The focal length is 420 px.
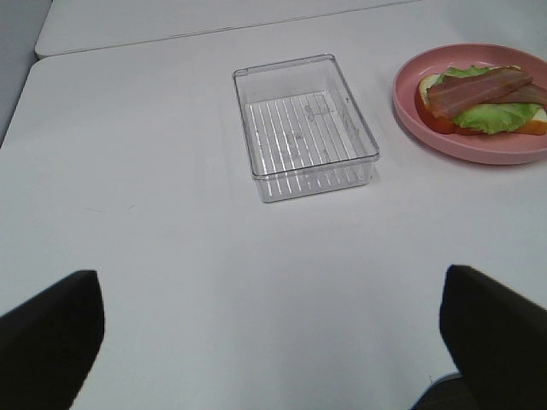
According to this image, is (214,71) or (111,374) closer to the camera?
(111,374)

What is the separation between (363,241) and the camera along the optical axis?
1.377ft

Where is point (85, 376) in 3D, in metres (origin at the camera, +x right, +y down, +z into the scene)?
(-0.049, 0.049, 0.111)

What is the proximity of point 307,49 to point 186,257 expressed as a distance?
0.383m

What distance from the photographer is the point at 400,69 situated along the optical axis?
54.8 cm

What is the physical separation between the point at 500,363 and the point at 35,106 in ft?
2.146

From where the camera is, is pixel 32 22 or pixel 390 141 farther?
pixel 32 22

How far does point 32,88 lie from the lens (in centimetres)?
63.0

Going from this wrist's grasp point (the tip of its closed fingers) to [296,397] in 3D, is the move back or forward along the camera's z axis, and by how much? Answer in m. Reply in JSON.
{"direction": "forward", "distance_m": 0.210}

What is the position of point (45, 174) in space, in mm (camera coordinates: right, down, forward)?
(-272, -14, 512)

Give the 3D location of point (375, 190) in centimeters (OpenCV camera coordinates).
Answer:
(11.3, 0.5, 46.0)

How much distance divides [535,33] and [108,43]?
2.167 feet

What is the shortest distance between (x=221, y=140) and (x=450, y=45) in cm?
33.0

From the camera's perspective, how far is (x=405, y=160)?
486 millimetres

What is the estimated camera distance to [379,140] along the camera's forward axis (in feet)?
1.674

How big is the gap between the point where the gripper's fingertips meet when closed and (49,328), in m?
0.056

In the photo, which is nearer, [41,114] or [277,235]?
[277,235]

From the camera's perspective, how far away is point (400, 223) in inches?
16.94

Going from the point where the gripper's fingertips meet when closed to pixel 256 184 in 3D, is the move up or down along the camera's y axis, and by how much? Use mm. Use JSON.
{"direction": "up", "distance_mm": 33}

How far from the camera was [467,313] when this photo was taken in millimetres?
108

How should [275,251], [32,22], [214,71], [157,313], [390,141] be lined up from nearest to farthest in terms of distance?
[157,313] → [275,251] → [390,141] → [214,71] → [32,22]

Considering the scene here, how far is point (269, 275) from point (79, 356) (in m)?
0.302

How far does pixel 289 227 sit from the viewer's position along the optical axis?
43.7 centimetres

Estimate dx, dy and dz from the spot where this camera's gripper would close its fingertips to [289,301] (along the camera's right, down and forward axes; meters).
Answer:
(0.016, 0.073, 0.263)

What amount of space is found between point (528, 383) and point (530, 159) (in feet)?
1.419

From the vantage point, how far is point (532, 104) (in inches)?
19.03

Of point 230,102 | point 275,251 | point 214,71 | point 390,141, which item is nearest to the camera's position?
point 275,251
